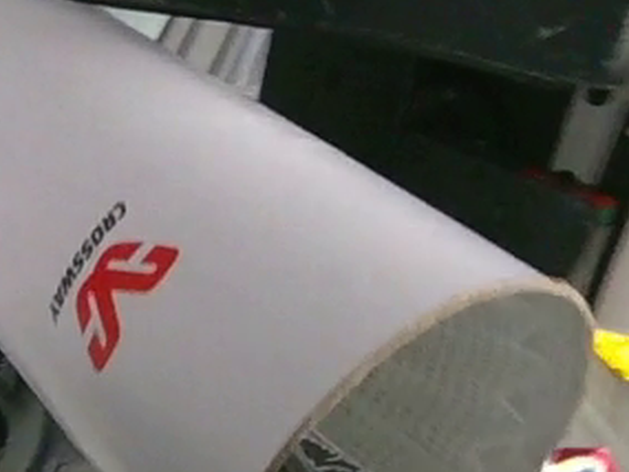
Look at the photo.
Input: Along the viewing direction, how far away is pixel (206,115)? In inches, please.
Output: Roughly 5.9 inches from the viewpoint.
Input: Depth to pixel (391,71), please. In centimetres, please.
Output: Close to 23.3 centimetres.
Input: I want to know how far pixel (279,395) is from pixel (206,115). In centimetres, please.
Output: roughly 5.5 centimetres
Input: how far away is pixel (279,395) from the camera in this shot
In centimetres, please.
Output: Approximately 11.1 centimetres.
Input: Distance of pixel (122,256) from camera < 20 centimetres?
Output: yes
